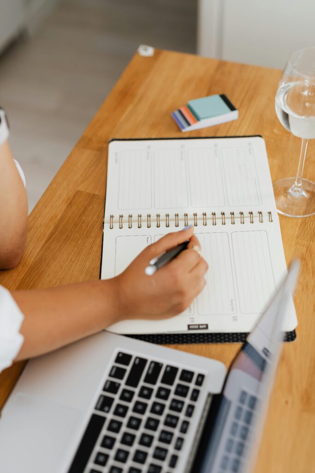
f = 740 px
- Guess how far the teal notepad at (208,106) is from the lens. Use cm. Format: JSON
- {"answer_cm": 104.3}
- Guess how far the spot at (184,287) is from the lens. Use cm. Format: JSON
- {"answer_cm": 79.8}
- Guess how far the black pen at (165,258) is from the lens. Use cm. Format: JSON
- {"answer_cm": 80.5}
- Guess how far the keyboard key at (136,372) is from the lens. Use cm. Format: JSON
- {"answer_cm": 76.3}
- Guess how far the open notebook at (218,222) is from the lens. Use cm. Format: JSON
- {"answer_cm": 89.9}
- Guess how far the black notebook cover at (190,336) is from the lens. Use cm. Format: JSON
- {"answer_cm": 80.2}
